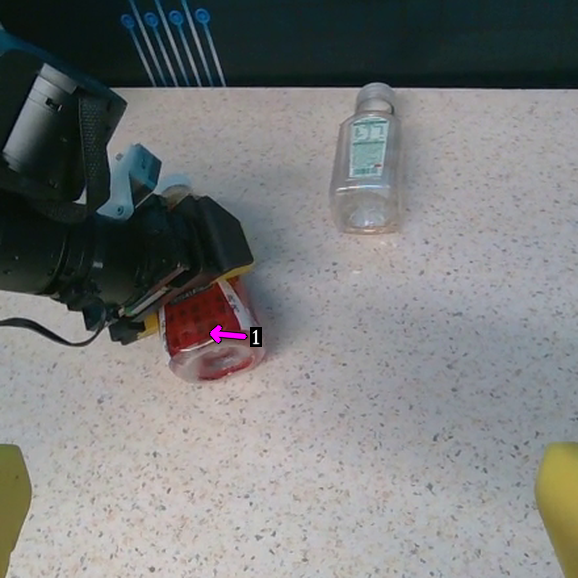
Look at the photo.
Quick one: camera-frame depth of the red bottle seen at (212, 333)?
34.6 centimetres

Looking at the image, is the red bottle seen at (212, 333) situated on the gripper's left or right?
left

